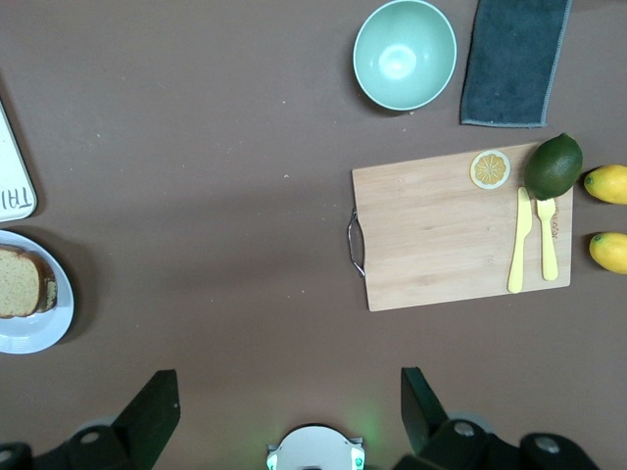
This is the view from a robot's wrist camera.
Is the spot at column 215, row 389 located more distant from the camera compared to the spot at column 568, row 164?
yes
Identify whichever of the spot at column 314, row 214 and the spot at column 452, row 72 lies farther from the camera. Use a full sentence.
Comparing how far the spot at column 314, row 214 and the spot at column 452, row 72 are from the camera, the farther is the spot at column 314, row 214.
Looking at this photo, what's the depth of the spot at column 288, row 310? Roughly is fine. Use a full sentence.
The z-distance from the camera to the spot at column 288, row 310 is 0.64 m.
